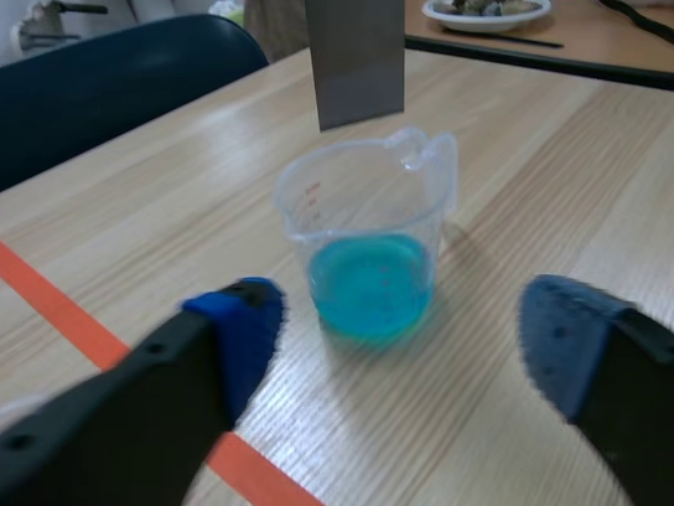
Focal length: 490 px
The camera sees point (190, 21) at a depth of 65.1cm.
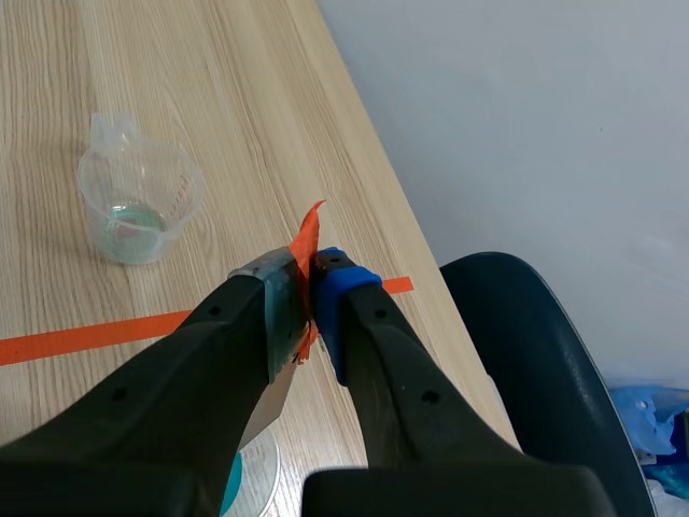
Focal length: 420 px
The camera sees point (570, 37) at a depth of 80.4cm.
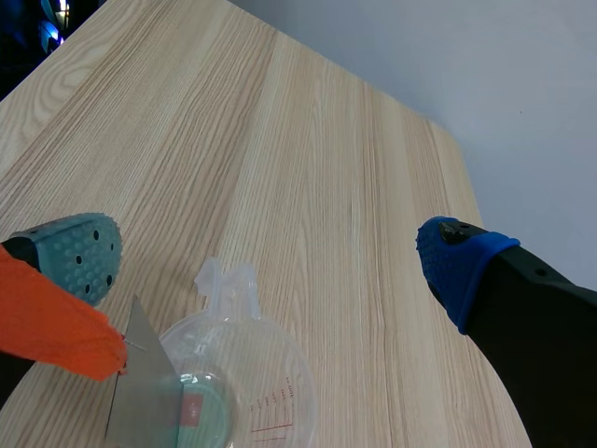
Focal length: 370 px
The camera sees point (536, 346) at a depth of 7.2cm.
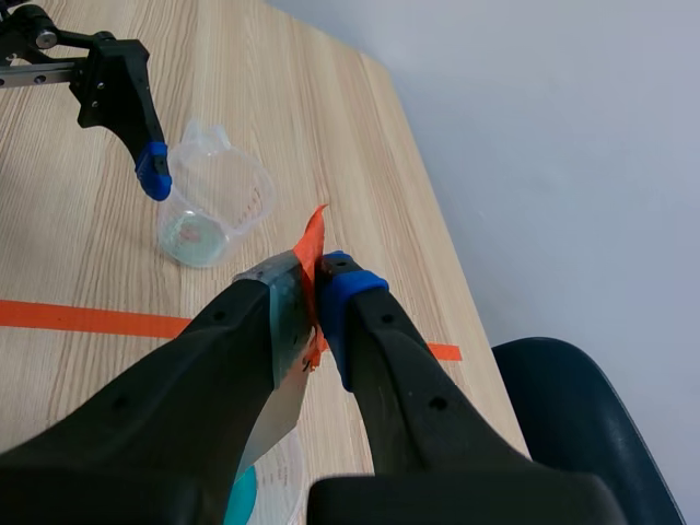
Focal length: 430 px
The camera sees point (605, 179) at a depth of 89.3cm.
